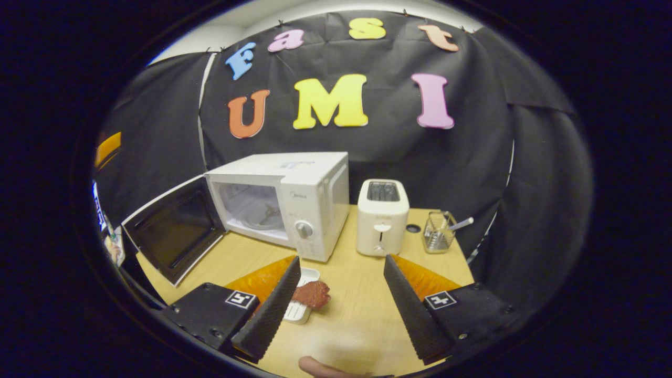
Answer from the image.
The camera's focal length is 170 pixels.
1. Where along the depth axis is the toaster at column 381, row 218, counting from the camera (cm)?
~36.2 cm
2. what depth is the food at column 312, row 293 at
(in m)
~0.227 m
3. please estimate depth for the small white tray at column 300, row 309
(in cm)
~23.4 cm
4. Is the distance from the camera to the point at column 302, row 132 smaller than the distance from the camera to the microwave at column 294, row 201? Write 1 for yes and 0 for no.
0
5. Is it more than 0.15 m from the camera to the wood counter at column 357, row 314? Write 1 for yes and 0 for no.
1
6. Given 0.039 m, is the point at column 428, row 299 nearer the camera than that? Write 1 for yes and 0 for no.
0
